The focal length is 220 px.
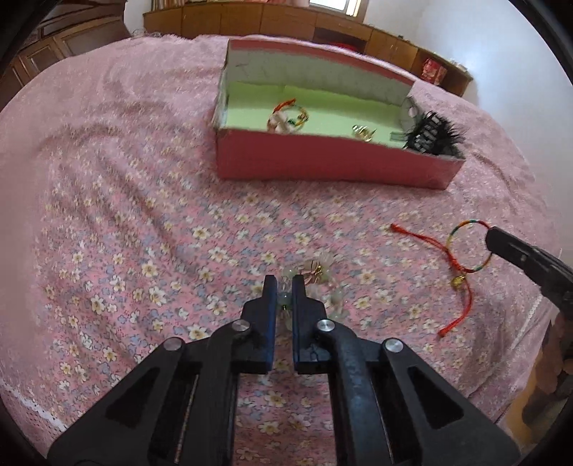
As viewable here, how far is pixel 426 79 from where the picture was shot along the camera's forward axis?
4.690 ft

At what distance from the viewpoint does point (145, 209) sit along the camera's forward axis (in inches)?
5.42

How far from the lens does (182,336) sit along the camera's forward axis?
101 millimetres

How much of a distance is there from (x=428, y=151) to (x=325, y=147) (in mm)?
160

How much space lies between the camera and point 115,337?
86 millimetres

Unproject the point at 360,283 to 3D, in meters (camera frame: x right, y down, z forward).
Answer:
(0.051, 0.035, 0.135)

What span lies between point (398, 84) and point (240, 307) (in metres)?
0.350

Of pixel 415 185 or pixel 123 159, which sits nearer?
pixel 123 159

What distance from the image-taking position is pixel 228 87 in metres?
0.233

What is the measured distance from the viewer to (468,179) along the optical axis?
23.7 centimetres

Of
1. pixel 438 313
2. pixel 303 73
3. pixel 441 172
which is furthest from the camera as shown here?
pixel 303 73

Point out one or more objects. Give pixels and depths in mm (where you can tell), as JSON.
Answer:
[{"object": "pink box", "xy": [322, 162], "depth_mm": 163}, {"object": "red-cord bracelet", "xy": [288, 116]}, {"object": "pale green bead bracelet", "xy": [318, 272]}, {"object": "black feathered clip", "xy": [431, 134], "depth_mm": 204}, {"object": "rainbow cord bracelet", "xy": [468, 247]}]

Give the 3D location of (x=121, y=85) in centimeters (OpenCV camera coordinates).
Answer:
(-30.6, -27.1, 26.3)

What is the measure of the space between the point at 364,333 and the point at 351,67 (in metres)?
0.304

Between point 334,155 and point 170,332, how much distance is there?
160mm

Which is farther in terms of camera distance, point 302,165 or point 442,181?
point 442,181

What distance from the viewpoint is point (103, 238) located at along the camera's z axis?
0.119m

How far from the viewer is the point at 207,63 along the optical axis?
1.054 ft
